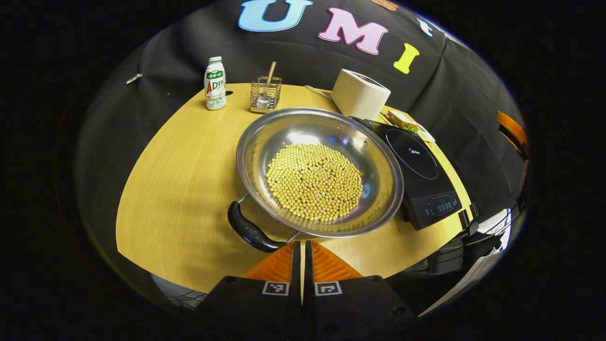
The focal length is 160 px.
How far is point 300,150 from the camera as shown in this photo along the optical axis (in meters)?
0.304

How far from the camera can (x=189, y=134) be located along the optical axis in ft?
0.961

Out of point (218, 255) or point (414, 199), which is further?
point (414, 199)

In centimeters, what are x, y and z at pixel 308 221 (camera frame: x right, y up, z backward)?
(0.7, -8.2, -20.7)

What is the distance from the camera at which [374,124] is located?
38.9 centimetres

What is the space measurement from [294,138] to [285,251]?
0.249 meters

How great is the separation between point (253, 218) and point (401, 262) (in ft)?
0.923

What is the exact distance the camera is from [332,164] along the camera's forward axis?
29.7 cm

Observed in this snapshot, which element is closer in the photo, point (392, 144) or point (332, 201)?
point (332, 201)

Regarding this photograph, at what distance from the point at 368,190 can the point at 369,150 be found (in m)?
0.100

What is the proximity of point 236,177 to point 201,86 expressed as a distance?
2.260ft

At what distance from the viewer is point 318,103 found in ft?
1.786

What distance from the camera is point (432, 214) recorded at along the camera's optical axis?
0.214 metres

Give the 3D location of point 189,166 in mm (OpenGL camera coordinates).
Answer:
(-219, 9, -239)

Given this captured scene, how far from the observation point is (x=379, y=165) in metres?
0.275

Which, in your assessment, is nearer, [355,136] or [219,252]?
[219,252]

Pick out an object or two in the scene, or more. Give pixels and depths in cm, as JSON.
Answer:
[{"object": "wooden counter", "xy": [178, 165], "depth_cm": 23.3}]

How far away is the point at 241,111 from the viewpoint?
0.402m
